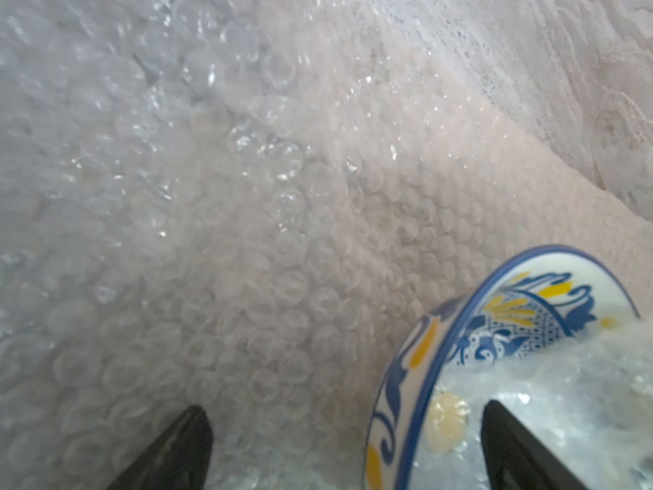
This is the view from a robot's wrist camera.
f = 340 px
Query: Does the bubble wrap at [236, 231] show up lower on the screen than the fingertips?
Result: No.
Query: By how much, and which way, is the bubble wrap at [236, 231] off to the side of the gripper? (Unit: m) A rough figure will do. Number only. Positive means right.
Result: -0.03
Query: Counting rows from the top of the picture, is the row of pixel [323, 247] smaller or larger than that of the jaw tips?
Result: Smaller.
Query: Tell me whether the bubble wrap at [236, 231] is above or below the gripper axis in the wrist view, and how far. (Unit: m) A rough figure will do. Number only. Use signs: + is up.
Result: 0.04
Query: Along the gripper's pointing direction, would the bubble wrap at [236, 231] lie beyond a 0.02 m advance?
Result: Yes.
